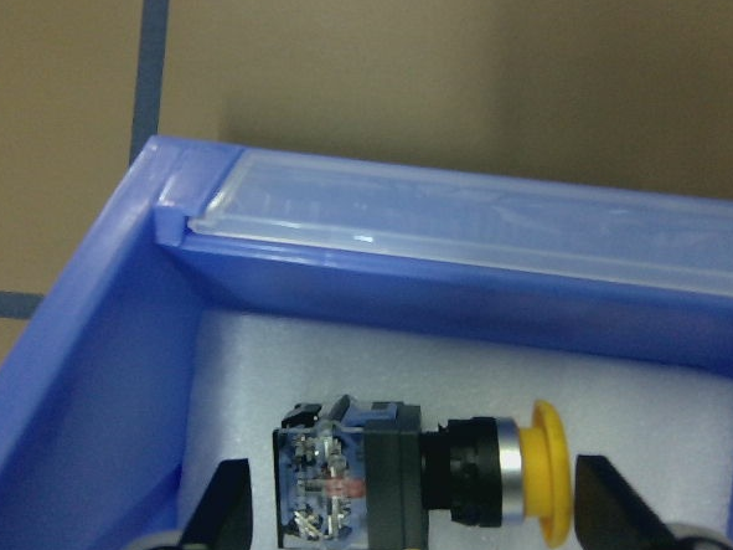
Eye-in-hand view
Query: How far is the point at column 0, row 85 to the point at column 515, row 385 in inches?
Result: 8.5
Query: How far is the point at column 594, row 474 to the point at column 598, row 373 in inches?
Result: 2.2
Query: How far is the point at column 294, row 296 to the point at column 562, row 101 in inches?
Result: 4.8
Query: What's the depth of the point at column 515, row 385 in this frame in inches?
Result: 7.3
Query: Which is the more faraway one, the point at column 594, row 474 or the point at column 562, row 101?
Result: point at column 562, row 101
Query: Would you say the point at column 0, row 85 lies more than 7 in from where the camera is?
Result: yes
